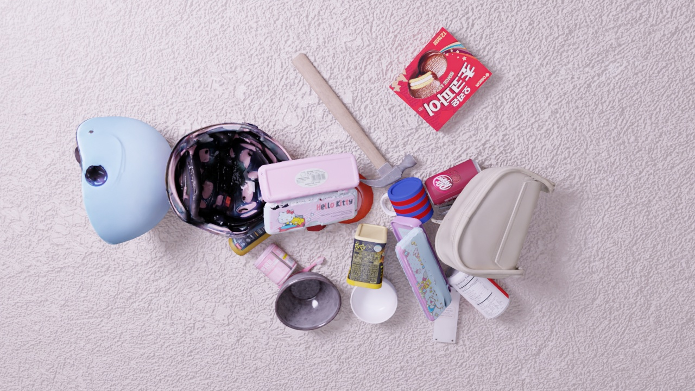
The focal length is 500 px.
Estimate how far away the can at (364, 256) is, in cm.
104.8
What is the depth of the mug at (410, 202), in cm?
104.2
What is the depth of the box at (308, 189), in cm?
99.2
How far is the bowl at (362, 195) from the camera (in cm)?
107.4
